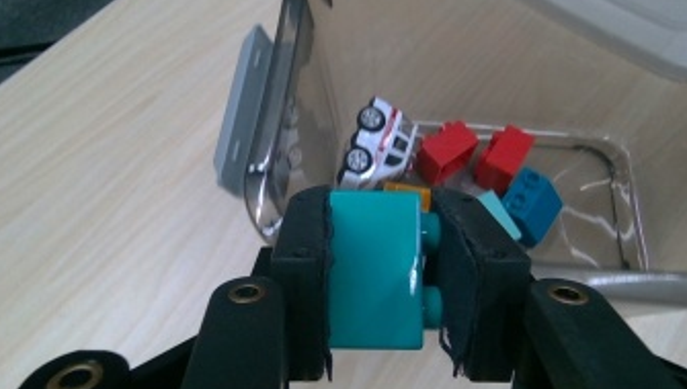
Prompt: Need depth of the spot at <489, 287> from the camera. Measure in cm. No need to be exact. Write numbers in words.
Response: seven centimetres

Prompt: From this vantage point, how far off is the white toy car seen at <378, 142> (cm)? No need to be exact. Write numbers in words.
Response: twenty-seven centimetres

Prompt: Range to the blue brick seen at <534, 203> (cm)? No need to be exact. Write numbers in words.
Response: twenty-six centimetres

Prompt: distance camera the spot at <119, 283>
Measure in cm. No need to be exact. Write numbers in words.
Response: twenty-nine centimetres

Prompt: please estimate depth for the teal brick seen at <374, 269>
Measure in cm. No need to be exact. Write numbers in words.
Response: nine centimetres

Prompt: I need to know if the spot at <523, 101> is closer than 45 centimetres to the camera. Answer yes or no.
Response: yes

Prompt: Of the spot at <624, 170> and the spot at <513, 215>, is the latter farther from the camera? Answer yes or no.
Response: no

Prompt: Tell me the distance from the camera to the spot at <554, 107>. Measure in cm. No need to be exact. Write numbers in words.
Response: thirty-two centimetres

